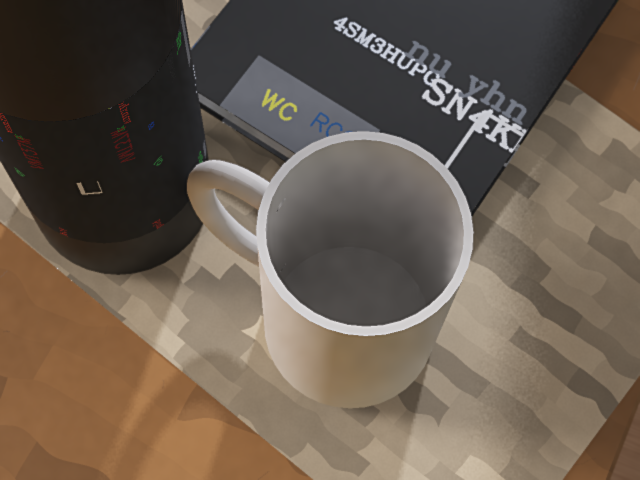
The camera is separated from the point at x=365, y=191 by 447 millimeters.
The distance from the point at x=514, y=190 to the mug at x=348, y=259 is 78 millimeters.
From the viewpoint of this photo, the mug at x=348, y=259 is 505 millimeters away.
